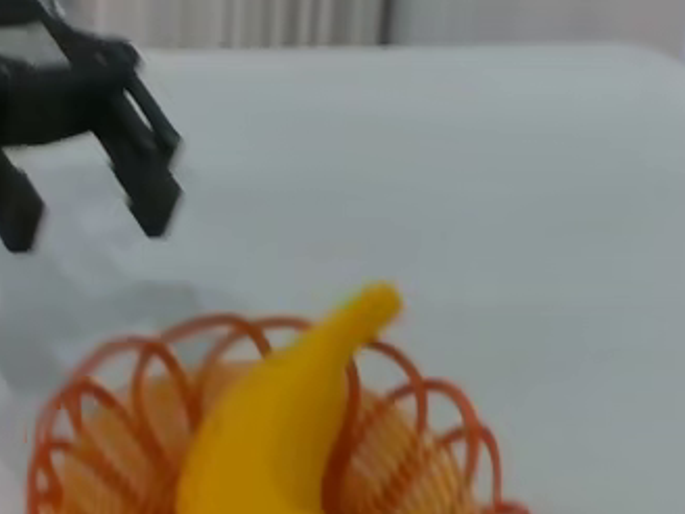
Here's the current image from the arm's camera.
point [437, 372] distance to camera (millimeters) = 458
point [671, 270] or point [155, 17] in front = point [671, 270]
depth order point [383, 130] vs point [518, 53] - farther = point [518, 53]
distance from camera to point [226, 65] (millimeters) = 799
range to point [90, 427] (millimeters) = 345
